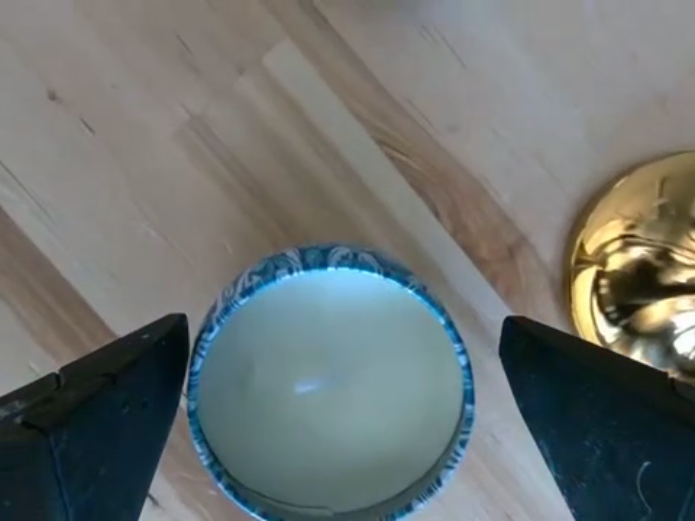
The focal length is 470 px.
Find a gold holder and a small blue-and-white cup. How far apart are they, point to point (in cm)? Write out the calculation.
Gold holder: at (674, 268), depth ≈ 11.5 cm
Small blue-and-white cup: at (332, 379), depth ≈ 10.4 cm
Difference in the image plane ≈ 8.9 cm
Depth difference = 11.5 - 10.4 = 1.1 cm
Distance = √(difference in the image plane² + depth difference²) = √(8.9² + 1.1²) = 9.0 cm
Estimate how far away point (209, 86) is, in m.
0.122
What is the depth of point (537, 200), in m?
0.125
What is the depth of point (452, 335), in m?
0.098
